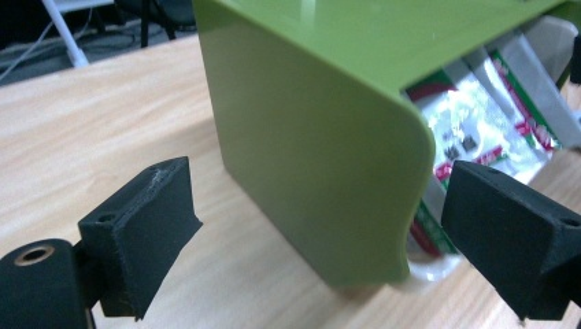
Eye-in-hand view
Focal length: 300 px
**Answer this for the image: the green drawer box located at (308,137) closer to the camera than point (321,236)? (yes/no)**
yes

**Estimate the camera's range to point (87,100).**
Roughly 287 millimetres from the viewpoint.

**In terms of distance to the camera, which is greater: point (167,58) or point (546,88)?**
Point (167,58), I'd say.

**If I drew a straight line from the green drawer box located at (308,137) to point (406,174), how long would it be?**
Roughly 44 millimetres.

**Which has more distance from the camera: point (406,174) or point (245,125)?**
Point (245,125) is further.

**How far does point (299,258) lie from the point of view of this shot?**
Its depth is about 182 millimetres.

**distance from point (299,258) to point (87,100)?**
About 258 millimetres.

